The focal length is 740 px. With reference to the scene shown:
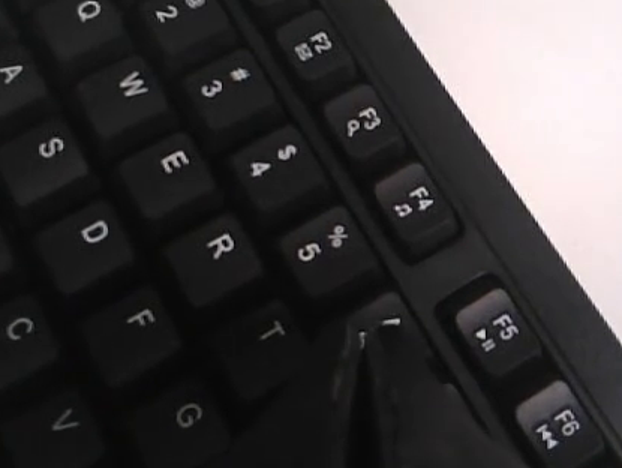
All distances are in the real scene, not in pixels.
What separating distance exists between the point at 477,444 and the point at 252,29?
0.10 metres

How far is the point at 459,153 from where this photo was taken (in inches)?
5.69

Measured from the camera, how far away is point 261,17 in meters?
0.15

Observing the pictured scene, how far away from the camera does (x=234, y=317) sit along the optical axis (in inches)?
5.37

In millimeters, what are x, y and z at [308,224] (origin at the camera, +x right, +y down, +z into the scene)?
(-1, -2, 139)

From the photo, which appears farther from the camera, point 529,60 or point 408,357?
point 529,60

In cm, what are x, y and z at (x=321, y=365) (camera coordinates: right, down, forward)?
(0.1, 1.8, 10.0)

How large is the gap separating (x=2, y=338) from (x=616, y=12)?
15.3 centimetres

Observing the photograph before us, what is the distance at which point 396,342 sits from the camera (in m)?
0.11

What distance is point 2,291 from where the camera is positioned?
5.45 inches

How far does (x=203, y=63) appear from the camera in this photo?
149mm

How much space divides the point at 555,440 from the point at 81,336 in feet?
0.28

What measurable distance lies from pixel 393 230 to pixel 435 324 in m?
0.02

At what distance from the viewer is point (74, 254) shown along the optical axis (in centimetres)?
13.9

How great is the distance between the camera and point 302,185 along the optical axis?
0.14m

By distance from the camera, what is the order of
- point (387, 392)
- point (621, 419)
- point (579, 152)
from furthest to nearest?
point (579, 152)
point (621, 419)
point (387, 392)

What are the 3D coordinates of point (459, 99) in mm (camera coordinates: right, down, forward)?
(35, -31, 170)

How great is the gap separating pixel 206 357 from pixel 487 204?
0.198ft

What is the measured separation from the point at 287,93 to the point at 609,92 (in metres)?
0.08

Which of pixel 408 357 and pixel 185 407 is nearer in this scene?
pixel 408 357

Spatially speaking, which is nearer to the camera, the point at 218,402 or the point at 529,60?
the point at 218,402

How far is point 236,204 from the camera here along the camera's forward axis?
5.60 inches

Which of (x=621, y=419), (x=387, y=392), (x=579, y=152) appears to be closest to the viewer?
(x=387, y=392)
